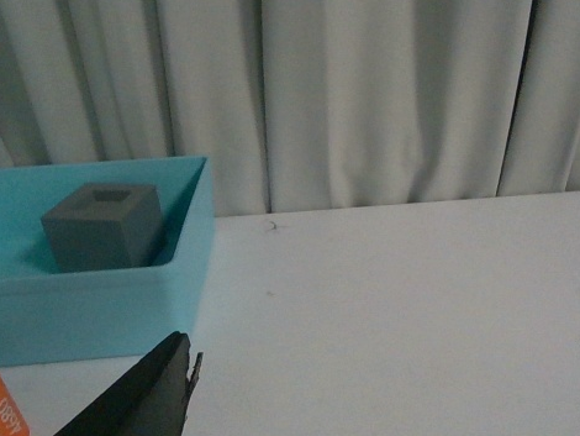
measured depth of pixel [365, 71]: 0.60m
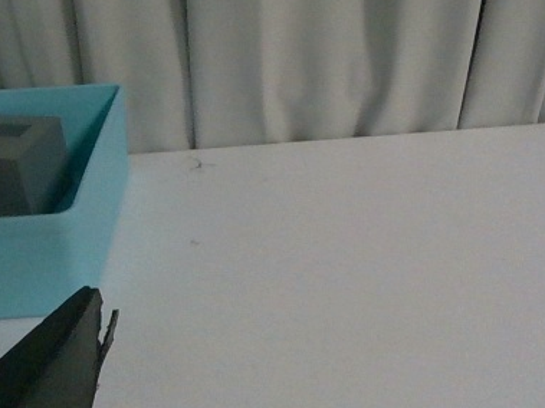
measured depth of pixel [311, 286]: 0.50m
